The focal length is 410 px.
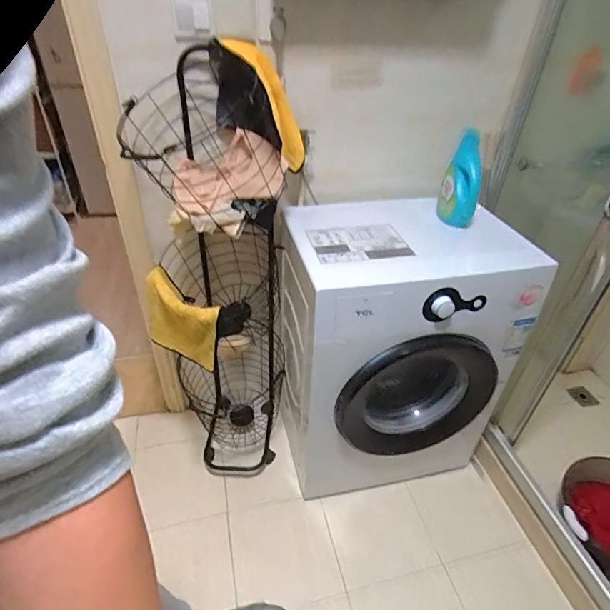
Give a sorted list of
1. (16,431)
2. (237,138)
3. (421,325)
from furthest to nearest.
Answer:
(237,138)
(421,325)
(16,431)

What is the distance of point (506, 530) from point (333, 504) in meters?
0.552

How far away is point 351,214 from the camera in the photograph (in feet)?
3.830

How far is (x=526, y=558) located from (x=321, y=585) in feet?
2.045

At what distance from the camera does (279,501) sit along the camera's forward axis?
1.384m

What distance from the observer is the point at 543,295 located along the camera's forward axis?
998 millimetres

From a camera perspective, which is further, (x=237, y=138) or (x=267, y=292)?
(x=267, y=292)

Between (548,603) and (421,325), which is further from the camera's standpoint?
(548,603)

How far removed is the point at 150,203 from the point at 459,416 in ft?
3.573

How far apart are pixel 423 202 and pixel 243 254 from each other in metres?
0.564

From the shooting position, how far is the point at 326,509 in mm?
1356

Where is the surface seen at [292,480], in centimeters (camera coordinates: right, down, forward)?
(-4.4, 61.6, 145.0)

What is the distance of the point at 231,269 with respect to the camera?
1335 millimetres

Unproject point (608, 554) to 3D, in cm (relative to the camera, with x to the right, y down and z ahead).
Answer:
(83.6, 68.7, 113.5)

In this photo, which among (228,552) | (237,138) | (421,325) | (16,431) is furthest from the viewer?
(228,552)

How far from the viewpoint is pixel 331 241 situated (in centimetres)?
105.5

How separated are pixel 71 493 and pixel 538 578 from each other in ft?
4.729

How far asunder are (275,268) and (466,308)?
0.550m

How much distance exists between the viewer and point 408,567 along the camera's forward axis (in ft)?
4.059

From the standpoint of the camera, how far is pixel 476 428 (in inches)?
56.48

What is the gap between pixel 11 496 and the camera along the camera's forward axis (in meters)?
0.219

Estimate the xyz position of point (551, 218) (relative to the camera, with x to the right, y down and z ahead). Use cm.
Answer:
(81.3, -28.4, 136.3)

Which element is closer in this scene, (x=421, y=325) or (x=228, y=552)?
(x=421, y=325)
